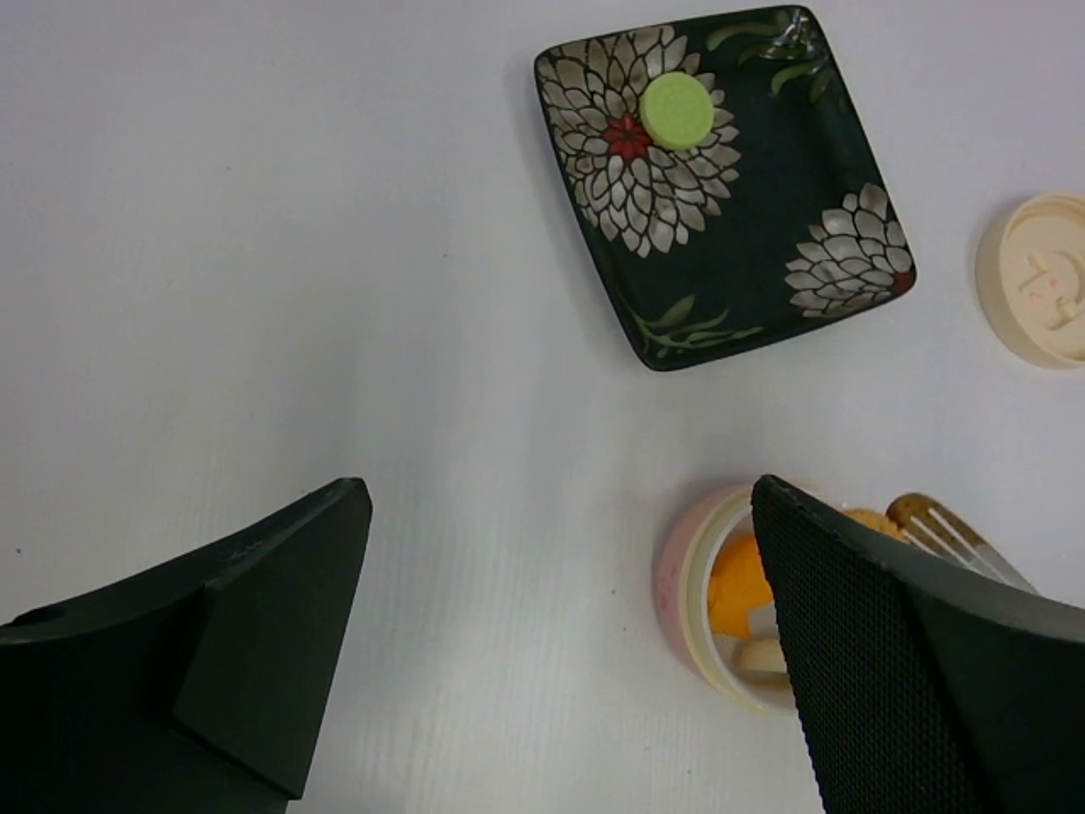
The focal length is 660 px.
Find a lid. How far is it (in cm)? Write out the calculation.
Pixel: (1043, 280)
Edge pixels: (1029, 199), (1029, 362)
Size in the image = 362 - 199 = 163 px
Actual size ≈ 10.8 cm
Distance from the camera = focal length · actual size / size in the image = 660 · 10.8 / 163 = 43.7 cm
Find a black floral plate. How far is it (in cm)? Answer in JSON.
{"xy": [746, 255], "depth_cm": 38.7}
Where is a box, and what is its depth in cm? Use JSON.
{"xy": [678, 585], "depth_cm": 33.4}
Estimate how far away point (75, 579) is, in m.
0.300
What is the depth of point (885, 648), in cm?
8.7
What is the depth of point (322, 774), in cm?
31.2
